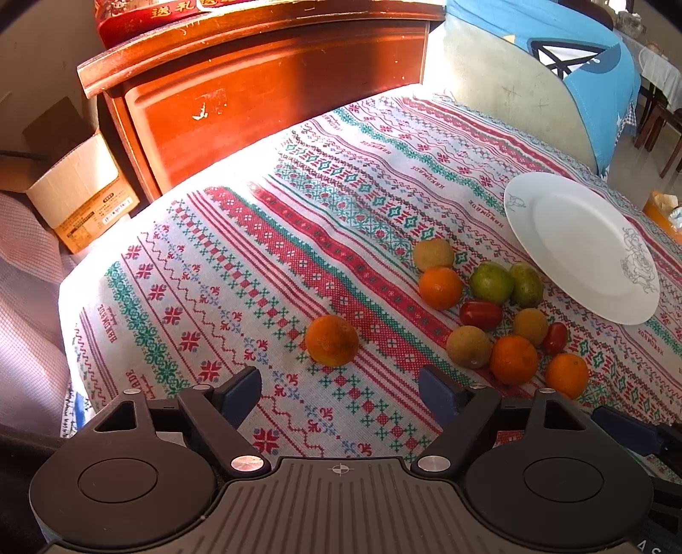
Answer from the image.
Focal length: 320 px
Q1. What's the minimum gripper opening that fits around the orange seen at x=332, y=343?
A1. Somewhere near 2.9 centimetres.

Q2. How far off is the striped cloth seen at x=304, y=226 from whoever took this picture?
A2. 25.1 centimetres.

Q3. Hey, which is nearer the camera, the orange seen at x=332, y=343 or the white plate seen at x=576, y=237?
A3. The orange sits closer.

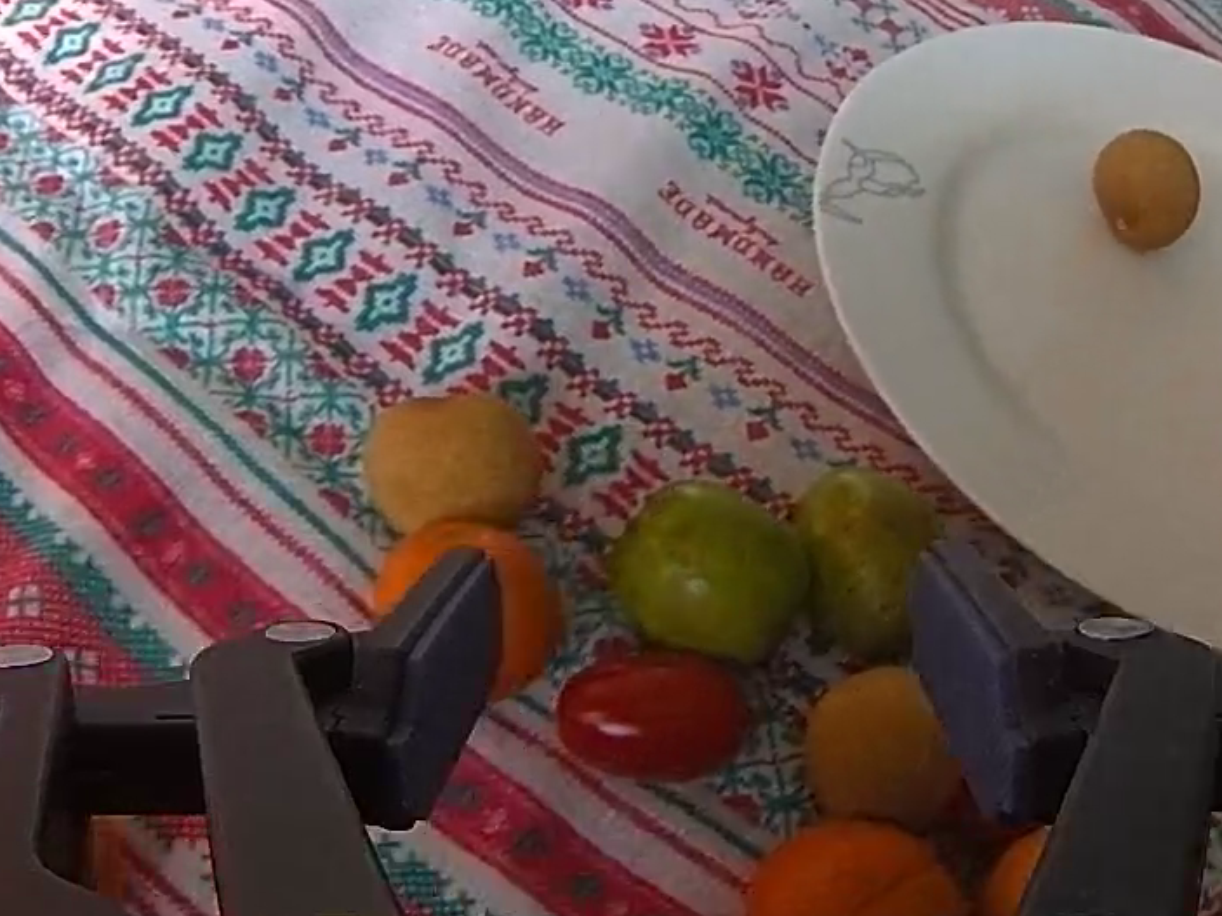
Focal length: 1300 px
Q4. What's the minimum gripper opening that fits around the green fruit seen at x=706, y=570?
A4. Somewhere near 3.1 centimetres.

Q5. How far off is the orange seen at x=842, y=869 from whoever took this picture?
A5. 16.8 centimetres.

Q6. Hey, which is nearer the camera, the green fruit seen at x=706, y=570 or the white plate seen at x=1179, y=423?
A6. The green fruit sits closer.

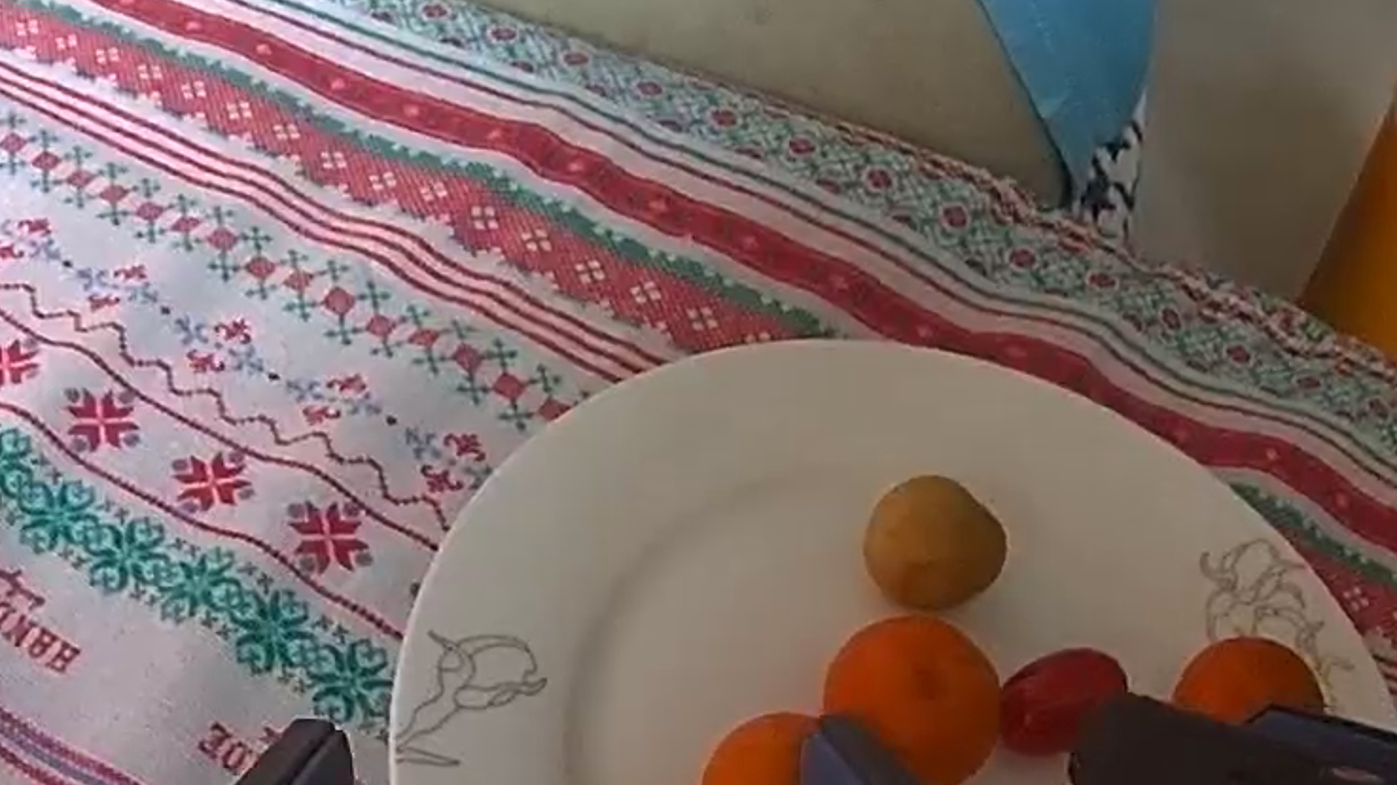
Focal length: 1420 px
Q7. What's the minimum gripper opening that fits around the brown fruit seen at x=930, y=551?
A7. Somewhere near 2.7 centimetres.

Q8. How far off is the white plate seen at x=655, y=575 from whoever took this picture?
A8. 26.7 centimetres.

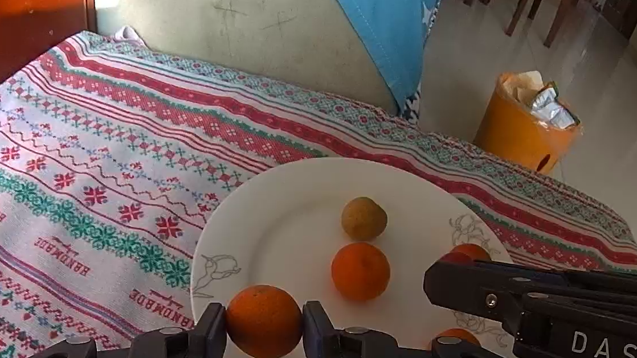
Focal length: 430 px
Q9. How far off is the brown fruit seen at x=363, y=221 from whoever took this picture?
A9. 24.4 centimetres.

